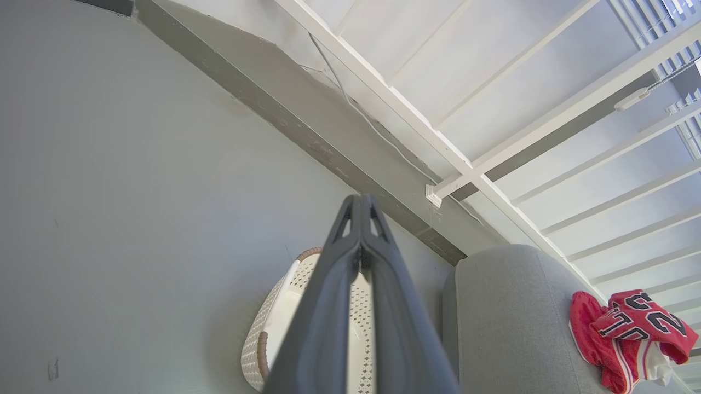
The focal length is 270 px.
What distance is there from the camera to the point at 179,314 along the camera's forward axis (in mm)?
403

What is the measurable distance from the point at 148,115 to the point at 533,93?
1132 mm

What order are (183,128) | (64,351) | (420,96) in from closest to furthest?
(64,351), (183,128), (420,96)

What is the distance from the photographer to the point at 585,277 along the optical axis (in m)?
1.08

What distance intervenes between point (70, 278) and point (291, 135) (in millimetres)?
543

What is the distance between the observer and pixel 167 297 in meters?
0.41

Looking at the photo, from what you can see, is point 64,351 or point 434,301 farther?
point 434,301

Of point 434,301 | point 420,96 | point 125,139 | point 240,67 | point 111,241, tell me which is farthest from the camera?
point 420,96

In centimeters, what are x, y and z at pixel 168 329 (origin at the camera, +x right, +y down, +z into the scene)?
(-27.1, 21.2, 38.5)

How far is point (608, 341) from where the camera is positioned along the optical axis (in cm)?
44.0

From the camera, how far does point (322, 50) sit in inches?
34.93

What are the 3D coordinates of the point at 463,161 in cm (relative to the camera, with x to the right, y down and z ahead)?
(35.6, -8.6, 84.1)

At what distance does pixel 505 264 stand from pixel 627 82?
535 mm

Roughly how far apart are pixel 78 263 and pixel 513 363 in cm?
74.4

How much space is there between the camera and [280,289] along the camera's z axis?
36.0 cm

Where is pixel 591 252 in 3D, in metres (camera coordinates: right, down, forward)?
(0.910, 0.244, 0.972)

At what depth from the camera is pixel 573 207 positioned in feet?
3.56

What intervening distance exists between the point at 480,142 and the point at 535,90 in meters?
0.25

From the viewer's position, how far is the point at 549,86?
884 mm

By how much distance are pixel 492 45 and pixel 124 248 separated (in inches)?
42.65

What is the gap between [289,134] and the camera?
758 mm
